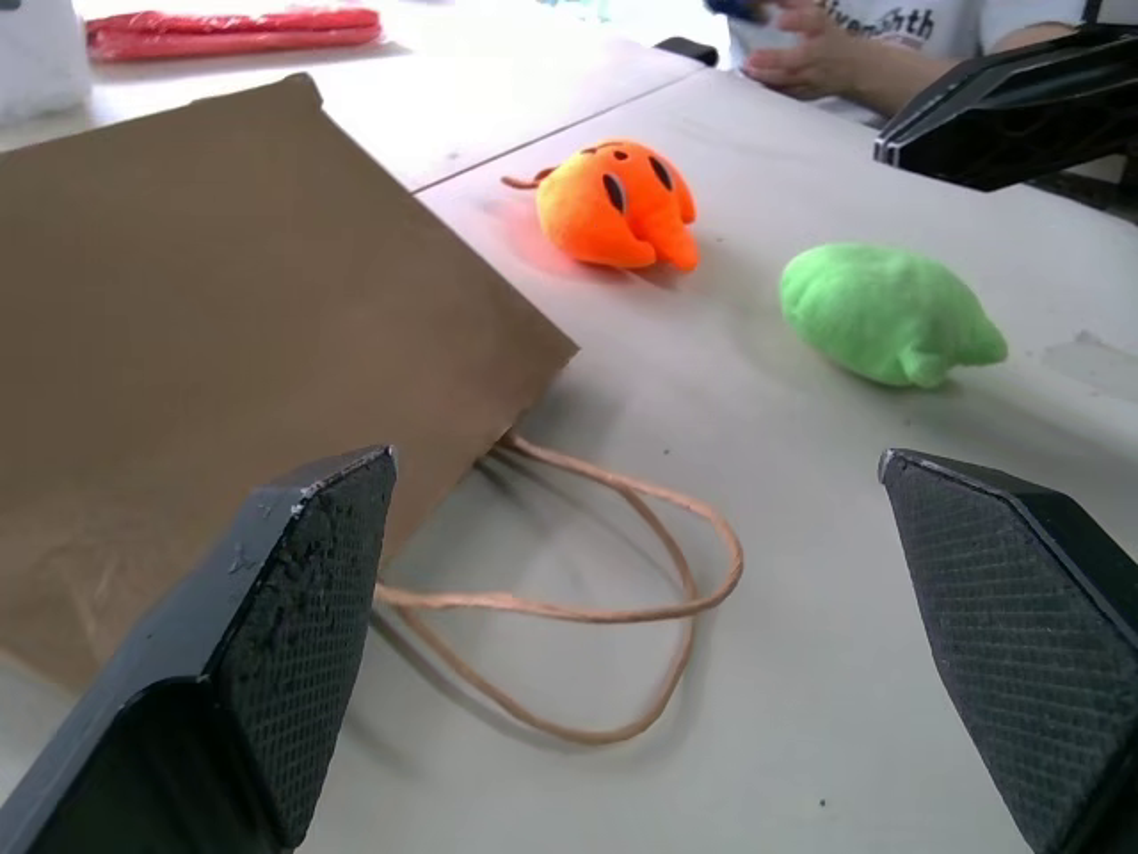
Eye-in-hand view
What's the minimum gripper opening that fits around the green plush (centimetres)? Just the number. 6.2
Let me know the length of the green plush. In centimetres, please. Just the number. 11.1
